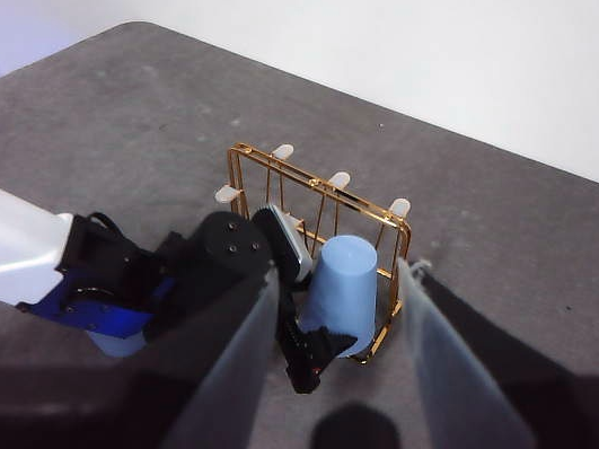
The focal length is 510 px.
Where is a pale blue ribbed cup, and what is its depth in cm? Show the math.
Position in the image: (343, 288)
Endpoints: (334, 332), (364, 239)
Size in the image = sqrt((364 - 334)^2 + (332 - 239)^2) = 98 px
True size ≈ 9.8 cm
Depth = focal length * true size / size in the image = 510 * 9.8 / 98 = 51.0 cm
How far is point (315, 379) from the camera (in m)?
0.439
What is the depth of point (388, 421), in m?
0.525
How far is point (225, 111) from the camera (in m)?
0.900
